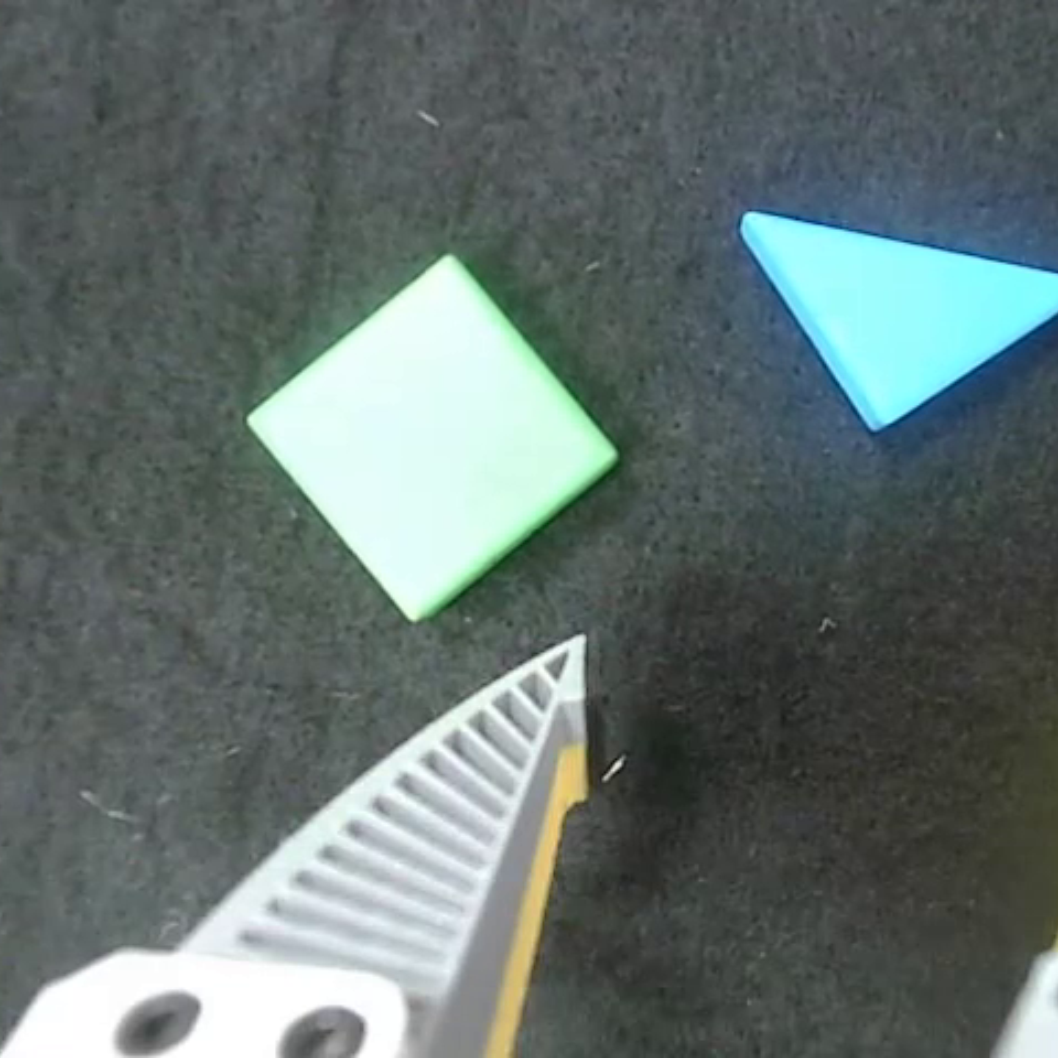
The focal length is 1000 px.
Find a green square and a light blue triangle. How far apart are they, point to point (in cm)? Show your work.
Green square: pixel (433, 433), depth ≈ 13.1 cm
Light blue triangle: pixel (915, 316), depth ≈ 13.3 cm
Offset in the image plane ≈ 6.6 cm
Depth offset = 13.3 - 13.1 = 0.2 cm
Total distance = √(offset in the image plane² + depth offset²) = √(6.6² + 0.2²) = 6.6 cm
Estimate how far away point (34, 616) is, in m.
0.140
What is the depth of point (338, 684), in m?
0.141
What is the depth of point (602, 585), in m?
0.141
